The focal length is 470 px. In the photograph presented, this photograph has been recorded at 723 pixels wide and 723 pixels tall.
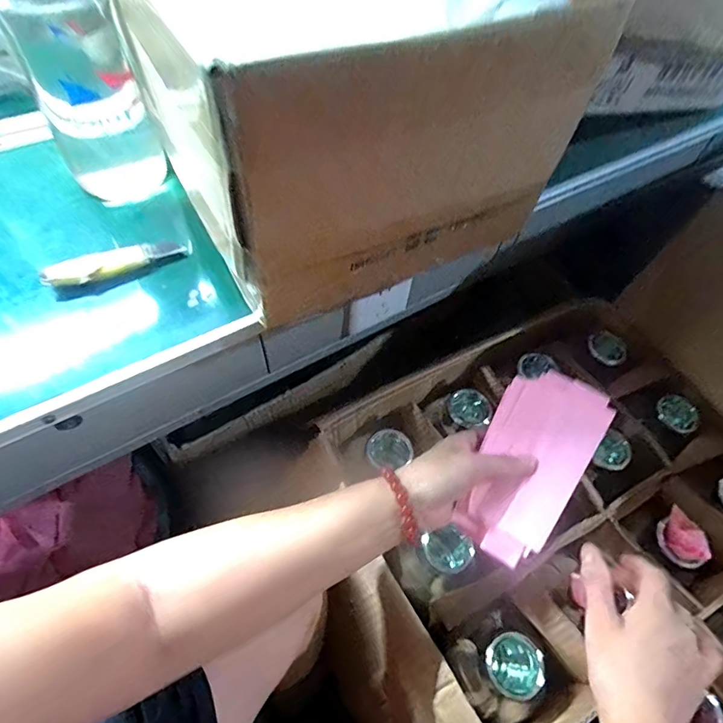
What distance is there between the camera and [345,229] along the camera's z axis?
333 mm

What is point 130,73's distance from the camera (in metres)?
0.436

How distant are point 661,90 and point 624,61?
118 millimetres

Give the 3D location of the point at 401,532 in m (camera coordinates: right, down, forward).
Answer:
(0.032, 0.137, 0.375)

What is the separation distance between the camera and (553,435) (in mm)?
392

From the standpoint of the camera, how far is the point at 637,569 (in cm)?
37.6

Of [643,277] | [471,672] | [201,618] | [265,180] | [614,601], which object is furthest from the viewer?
[643,277]

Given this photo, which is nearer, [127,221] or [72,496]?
[127,221]

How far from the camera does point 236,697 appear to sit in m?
0.393

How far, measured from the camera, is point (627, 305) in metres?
0.602

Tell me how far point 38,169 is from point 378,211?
0.380 metres

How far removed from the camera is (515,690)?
0.400 metres

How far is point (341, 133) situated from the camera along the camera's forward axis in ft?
0.894

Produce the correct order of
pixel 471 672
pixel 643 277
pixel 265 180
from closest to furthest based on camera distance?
pixel 265 180
pixel 471 672
pixel 643 277

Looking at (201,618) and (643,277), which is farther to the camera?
(643,277)

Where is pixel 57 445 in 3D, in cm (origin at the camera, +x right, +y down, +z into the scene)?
(-27.4, 7.6, 41.9)

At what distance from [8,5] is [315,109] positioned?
0.336 meters

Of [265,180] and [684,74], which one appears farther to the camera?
[684,74]

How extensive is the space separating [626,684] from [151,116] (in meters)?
0.654

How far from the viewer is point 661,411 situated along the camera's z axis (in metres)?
0.563

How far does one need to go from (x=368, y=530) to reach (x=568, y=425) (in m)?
0.187

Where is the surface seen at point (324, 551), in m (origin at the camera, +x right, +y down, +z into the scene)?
(-0.028, 0.141, 0.346)

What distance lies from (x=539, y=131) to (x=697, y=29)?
291 millimetres
